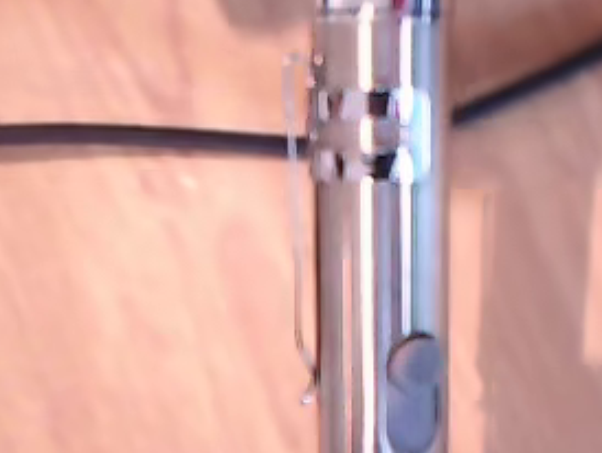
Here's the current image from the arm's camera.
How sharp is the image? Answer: It is soft and somewhat blurry, with little fine detail.
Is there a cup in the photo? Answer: No, there is no cup.
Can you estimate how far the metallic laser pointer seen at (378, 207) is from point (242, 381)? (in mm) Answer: Somewhere around 99 millimetres.
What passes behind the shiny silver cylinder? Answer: A dark cable
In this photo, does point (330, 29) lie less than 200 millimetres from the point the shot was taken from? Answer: yes
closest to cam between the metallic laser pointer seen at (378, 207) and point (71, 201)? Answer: The metallic laser pointer seen at (378, 207) is in front.
